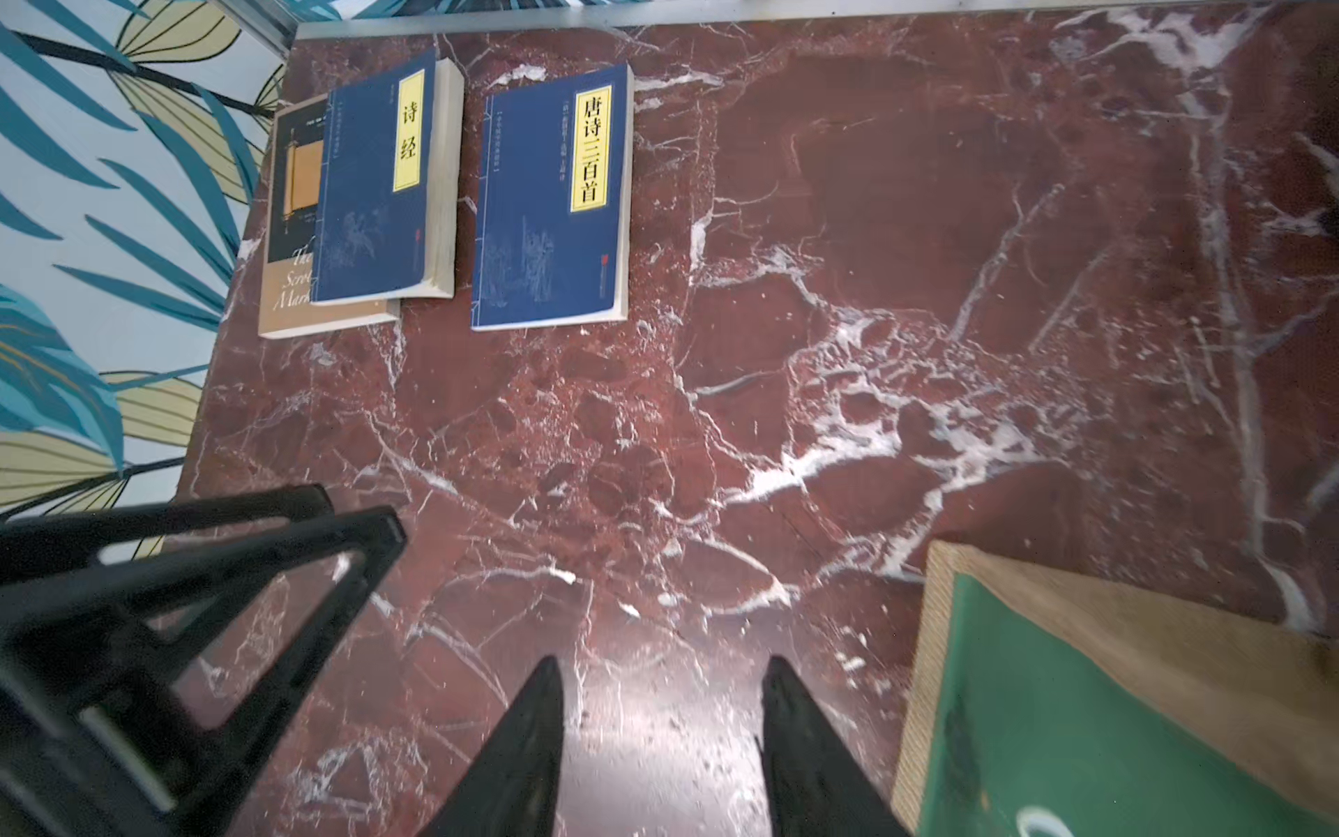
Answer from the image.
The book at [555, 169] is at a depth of 36.7 centimetres.
